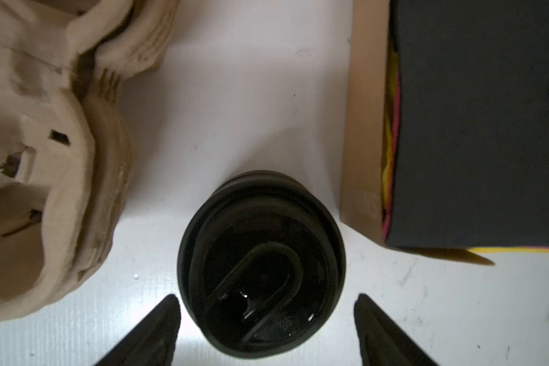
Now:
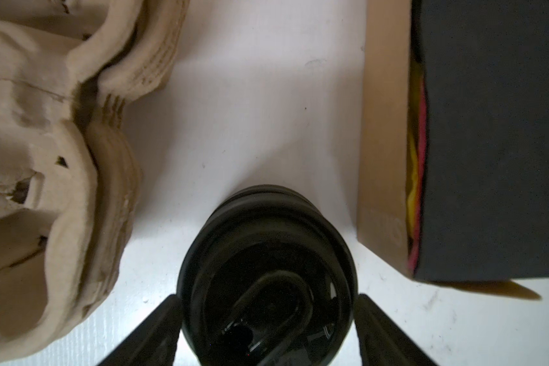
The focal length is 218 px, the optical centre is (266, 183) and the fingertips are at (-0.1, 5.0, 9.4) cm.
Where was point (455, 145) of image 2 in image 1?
[424, 125]
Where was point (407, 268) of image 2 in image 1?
[380, 236]
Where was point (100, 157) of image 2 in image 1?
[97, 128]
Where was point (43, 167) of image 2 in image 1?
[35, 142]
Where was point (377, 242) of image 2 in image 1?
[356, 219]
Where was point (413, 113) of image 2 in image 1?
[389, 97]
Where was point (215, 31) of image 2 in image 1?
[209, 16]
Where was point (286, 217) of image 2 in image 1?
[279, 195]
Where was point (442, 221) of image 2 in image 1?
[410, 193]
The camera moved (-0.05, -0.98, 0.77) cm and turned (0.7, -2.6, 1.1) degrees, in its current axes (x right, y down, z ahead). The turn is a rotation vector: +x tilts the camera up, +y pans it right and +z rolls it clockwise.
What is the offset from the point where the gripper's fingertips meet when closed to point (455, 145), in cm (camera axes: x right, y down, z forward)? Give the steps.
Match in image 1: (424, 125)
Lens distortion: small
Without the rotation = (424, 125) rotated by (-0.7, 2.6, -1.1) degrees = (438, 123)
Parallax in y = 123 - 145 = -22 px
Pixels from centre = 123 - 183 = -60 px
Depth = (focal length * move down - pixels from centre * move ahead) / parallax = (218 * (-0.98) - (-60) * 0.77) / (-22) = (-213.64 - (-46.2)) / (-22) = -167.44 / (-22) = 7.6 cm
Right of the camera = (x - centre x) * depth / focal length = (455 - 266) * 7.6 / 218 = 6.6 cm
Down from the camera = (y - centre y) * depth / focal length = (145 - 183) * 7.6 / 218 = -1.3 cm
From the fingertips = (right, down, depth) - fingertips = (6.6, -1.3, 7.6) - (-0.1, 5.0, 9.4) = (6.7, -6.3, -1.8) cm
If I closed now, would that point be between the fingertips? no
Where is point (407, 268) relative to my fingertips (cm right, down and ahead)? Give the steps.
Match in image 1: (380, 236)
Lens distortion: small
Without the rotation = (380, 236) rotated by (-0.7, 2.6, -1.1) degrees = (394, 238)
Parallax in y = 238 - 268 = -30 px
Pixels from centre = 238 - 183 = 55 px
Depth = (focal length * move down - pixels from centre * move ahead) / parallax = (218 * (-0.98) - 55 * 0.77) / (-30) = (-213.64 - 42.35) / (-30) = -255.99 / (-30) = 8.5 cm
Right of the camera: about 5.5 cm
Down from the camera: about 3.1 cm
From the fingertips = (right, down, depth) - fingertips = (5.5, 3.1, 8.5) - (-0.1, 5.0, 9.4) = (5.6, -1.9, -0.9) cm
If I closed now, would that point be between the fingertips? no
